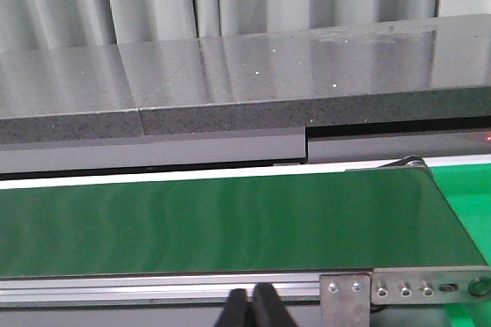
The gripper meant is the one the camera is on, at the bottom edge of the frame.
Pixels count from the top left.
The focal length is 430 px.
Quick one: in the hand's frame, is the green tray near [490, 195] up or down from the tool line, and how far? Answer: Down by 8.7 centimeters.
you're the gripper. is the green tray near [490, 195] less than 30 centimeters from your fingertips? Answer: No.
